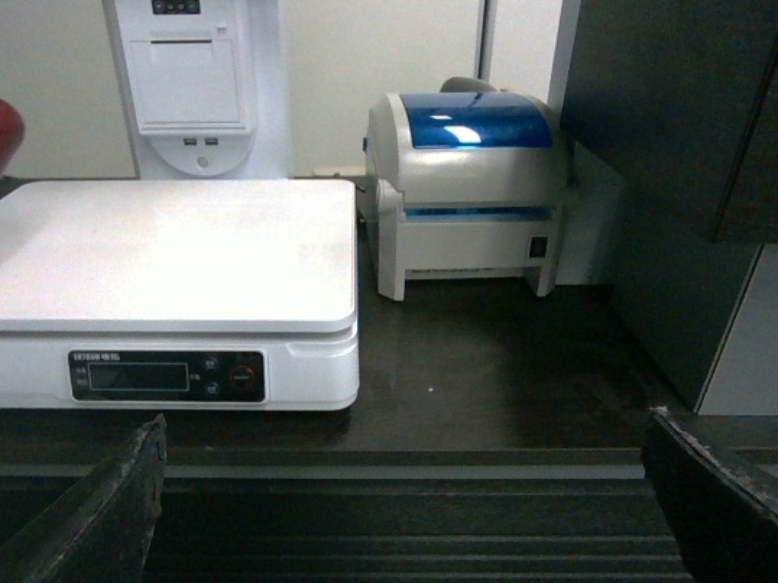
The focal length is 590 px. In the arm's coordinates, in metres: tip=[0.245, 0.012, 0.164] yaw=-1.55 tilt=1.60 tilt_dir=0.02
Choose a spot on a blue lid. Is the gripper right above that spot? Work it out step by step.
Blue lid: at (470, 185)
Where the gripper would land: below the image
Offset right in the image ≈ 0.095 m
Offset up in the image ≈ 0.420 m
Image right, in the arm's axes = (cos(yaw), sin(yaw)) = (cos(-1.55), sin(-1.55)) = (0.021, -1.000)
Image up, in the arm's axes = (-sin(yaw), cos(yaw)) = (1.000, 0.021)
Move = offset right × image right + offset up × image up = 0.095 × (0.021, -1.000) + 0.420 × (1.000, 0.021) = (0.422, -0.086) m
Goal = tip + move = (0.245, 0.012) + (0.422, -0.086) = (0.667, -0.074) m
Distance to move = √(0.422² + (-0.086)²) = 0.431 m
Lined up (within 0.02 m)? 0.431 ≥ 0.02, so no
